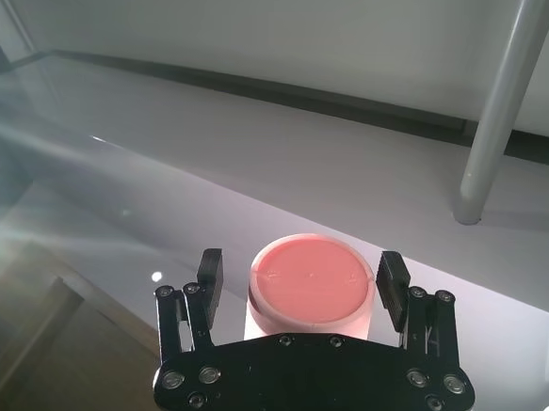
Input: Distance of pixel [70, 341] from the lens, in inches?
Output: Pixel [70, 341] sits about 51.8 in away.
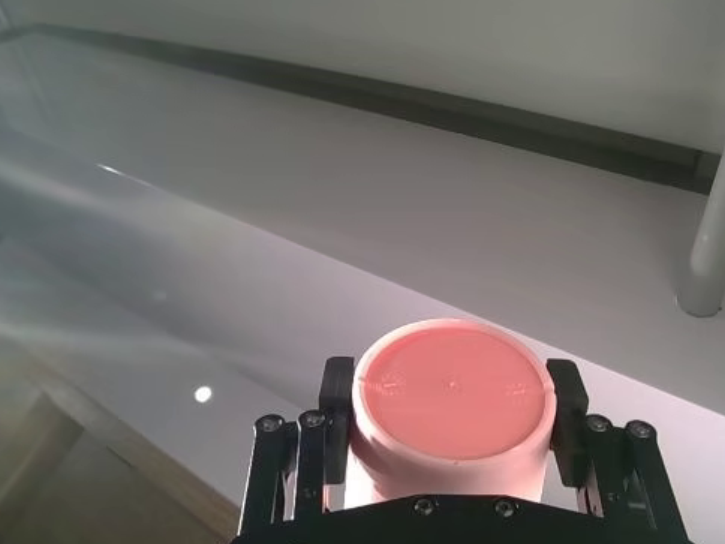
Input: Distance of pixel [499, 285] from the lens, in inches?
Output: Pixel [499, 285] sits about 28.5 in away.
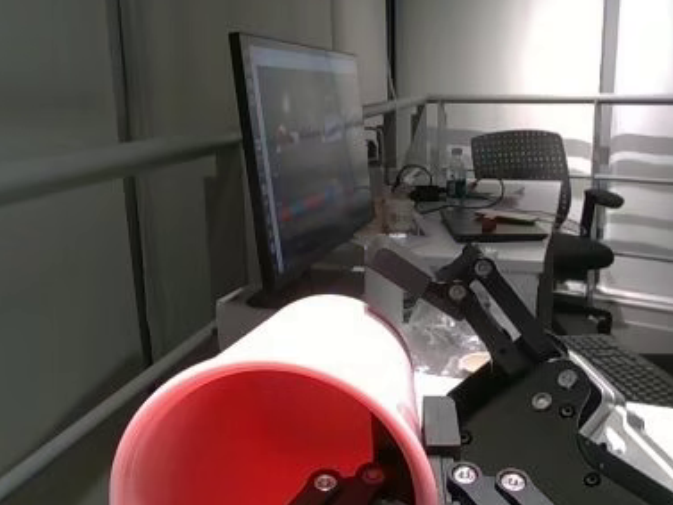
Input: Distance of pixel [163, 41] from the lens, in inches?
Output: Pixel [163, 41] sits about 54.5 in away.
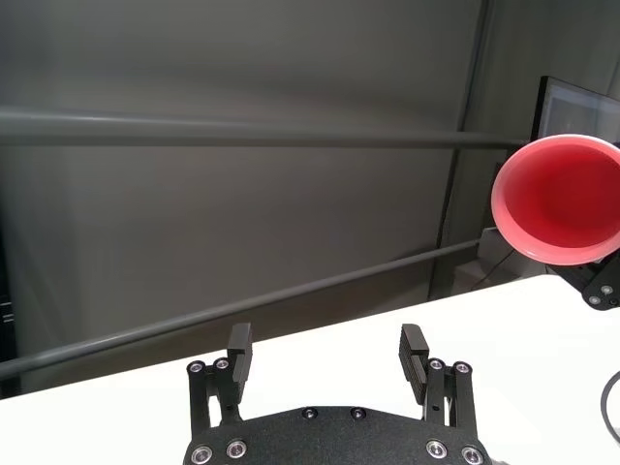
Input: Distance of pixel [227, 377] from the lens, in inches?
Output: Pixel [227, 377] sits about 5.7 in away.
